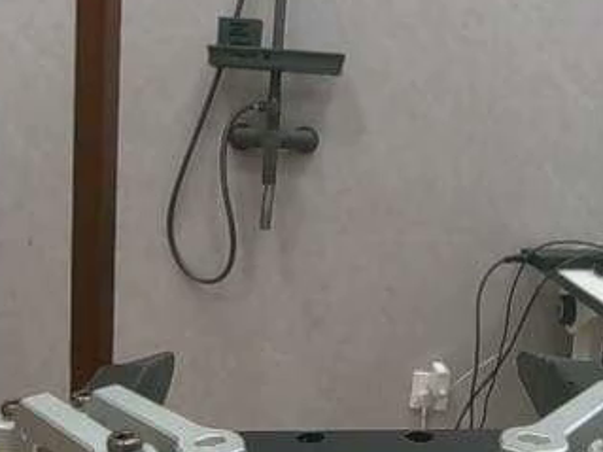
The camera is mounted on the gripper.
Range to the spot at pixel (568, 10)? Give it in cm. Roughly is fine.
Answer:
158 cm.
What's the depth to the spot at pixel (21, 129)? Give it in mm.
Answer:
1619 mm.
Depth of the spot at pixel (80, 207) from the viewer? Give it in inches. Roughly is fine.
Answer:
33 in.
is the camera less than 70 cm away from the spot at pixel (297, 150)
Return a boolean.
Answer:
False
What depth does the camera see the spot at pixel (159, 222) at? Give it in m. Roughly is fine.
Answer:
1.65 m.
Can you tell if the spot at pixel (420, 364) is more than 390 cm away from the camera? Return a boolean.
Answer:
False
